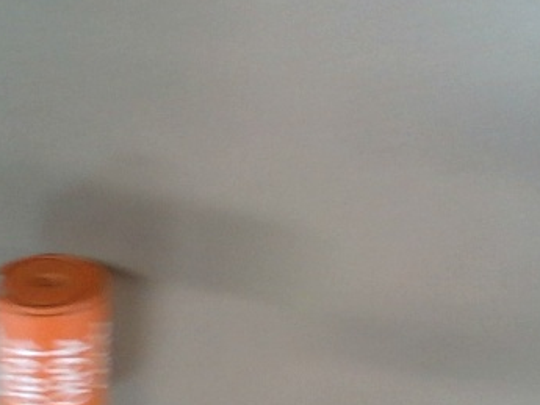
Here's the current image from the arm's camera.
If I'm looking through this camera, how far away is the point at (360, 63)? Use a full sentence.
In camera coordinates, the point at (360, 63) has a depth of 9.1 inches.
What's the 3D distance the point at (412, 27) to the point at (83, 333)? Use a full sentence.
The point at (412, 27) and the point at (83, 333) sit about 7.0 inches from each other.
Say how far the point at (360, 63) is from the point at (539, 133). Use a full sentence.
Measured in 3D, the distance from the point at (360, 63) to the point at (539, 133) is 3.0 inches.
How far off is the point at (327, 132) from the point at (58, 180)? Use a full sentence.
distance from the point at (58, 180) to the point at (327, 132) is roughly 4.5 inches
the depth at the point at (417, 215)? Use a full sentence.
The point at (417, 215) has a depth from the camera of 10.0 inches.
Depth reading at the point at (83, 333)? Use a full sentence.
The estimated depth of the point at (83, 333) from the camera is 9.8 inches.
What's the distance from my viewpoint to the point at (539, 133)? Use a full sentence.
The distance from the camera to the point at (539, 133) is 9.3 inches.
